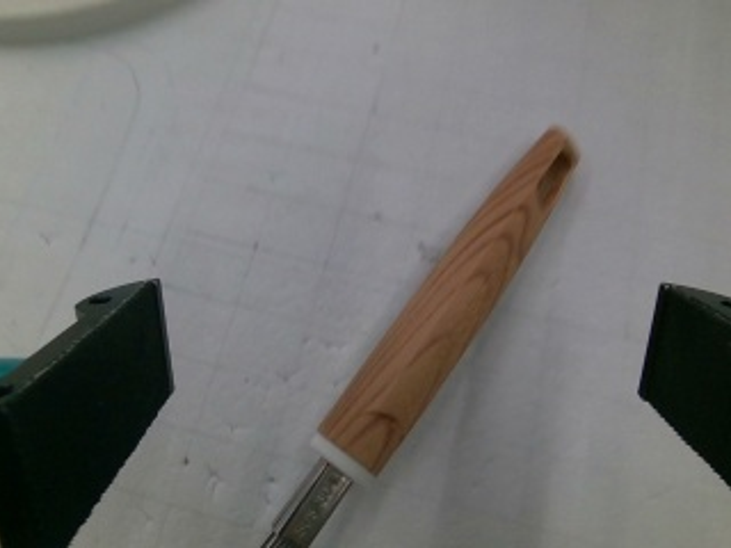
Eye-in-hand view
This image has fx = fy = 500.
The camera sees pixel (485,345) at a depth of 6 inches.
In terms of distance to the camera, between pixel (33,380) and the handle @ (455,309) the larger belongs to the handle @ (455,309).
A straight line from pixel (357,336) to pixel (245,236) would be 2 inches long.
Pixel (357,336) appears at a camera distance of 6 inches.
Pixel (478,275) appears at a camera distance of 5 inches.
From the lens, pixel (245,236) is about 6 inches away.
A straight line from pixel (51,482) to the handle @ (455,309) would be 4 inches long.
Pixel (288,236) and pixel (485,345) sit about 3 inches from each other.
